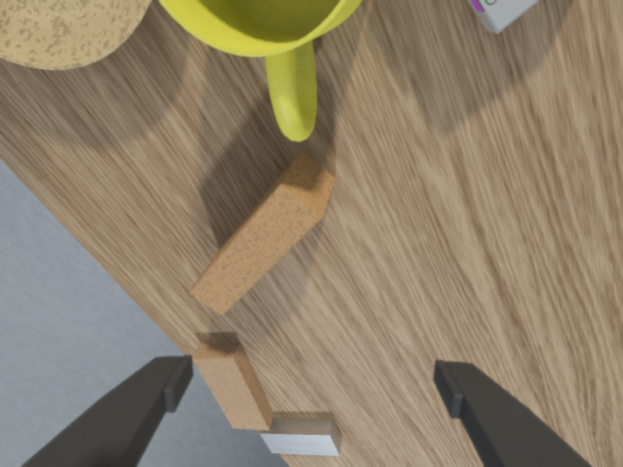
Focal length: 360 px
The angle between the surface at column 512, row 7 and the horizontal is 0°.
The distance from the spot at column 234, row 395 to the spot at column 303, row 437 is 7.7 centimeters.
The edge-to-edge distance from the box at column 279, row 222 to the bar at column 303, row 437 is 17.9 centimeters.
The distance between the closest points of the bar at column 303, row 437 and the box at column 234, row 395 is 0.5 centimeters.
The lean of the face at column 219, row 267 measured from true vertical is 89°.
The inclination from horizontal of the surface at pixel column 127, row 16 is 41°.
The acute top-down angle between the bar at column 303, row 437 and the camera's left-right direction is 18°.
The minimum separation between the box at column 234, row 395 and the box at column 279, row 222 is 8.1 centimeters.
